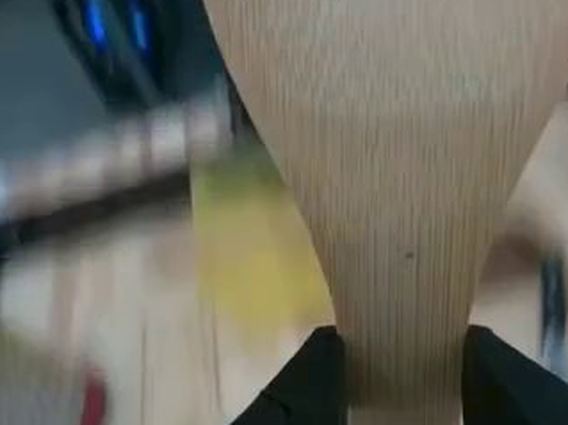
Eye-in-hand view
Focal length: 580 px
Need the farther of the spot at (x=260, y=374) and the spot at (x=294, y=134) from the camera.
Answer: I'd go with the spot at (x=260, y=374).
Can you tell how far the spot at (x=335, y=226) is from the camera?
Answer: Somewhere near 3.9 inches.
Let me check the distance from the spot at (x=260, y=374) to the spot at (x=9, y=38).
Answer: I'd say 136.2 inches.
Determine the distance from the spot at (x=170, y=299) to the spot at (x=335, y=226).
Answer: ~20.1 inches
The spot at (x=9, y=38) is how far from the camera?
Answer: 135.6 inches or so.
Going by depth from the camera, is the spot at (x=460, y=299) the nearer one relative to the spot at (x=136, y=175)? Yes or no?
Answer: yes
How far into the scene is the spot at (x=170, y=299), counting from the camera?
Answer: Its depth is about 23.1 inches.
